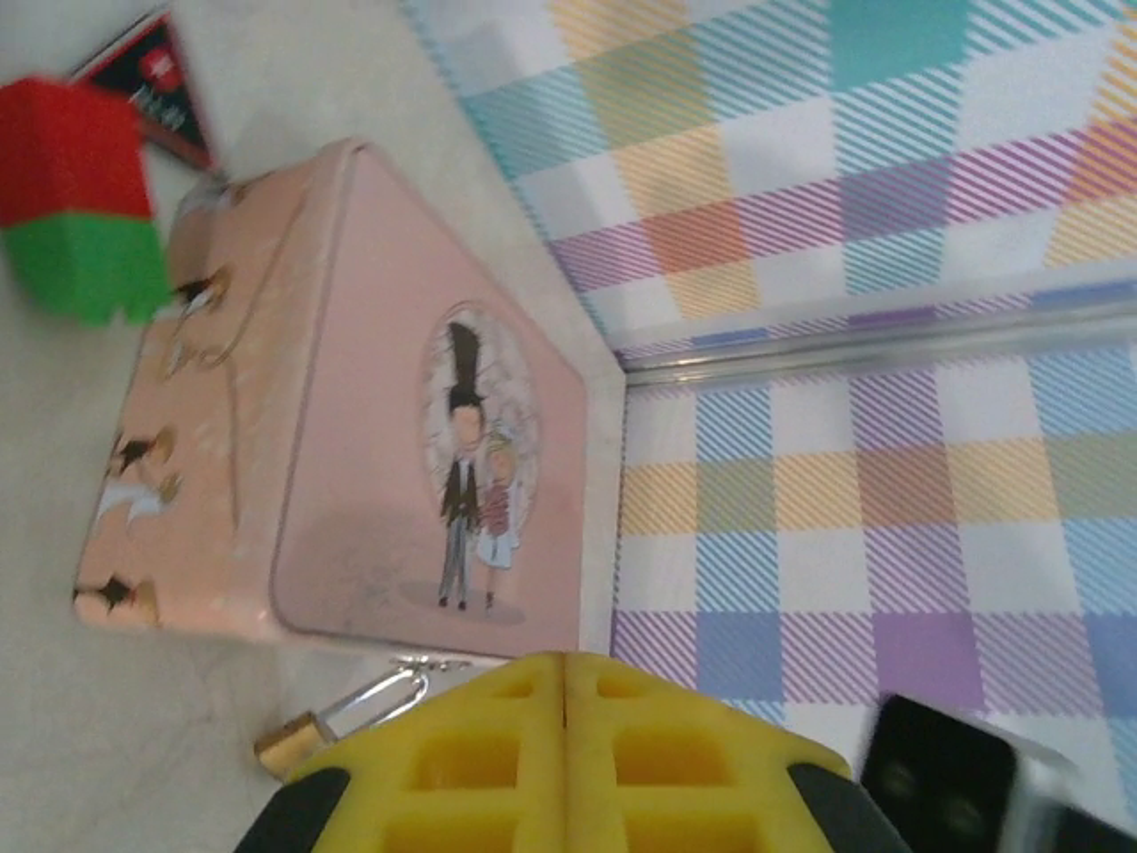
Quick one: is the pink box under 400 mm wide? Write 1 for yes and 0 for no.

1

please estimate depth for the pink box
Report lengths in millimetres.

approximately 230 mm

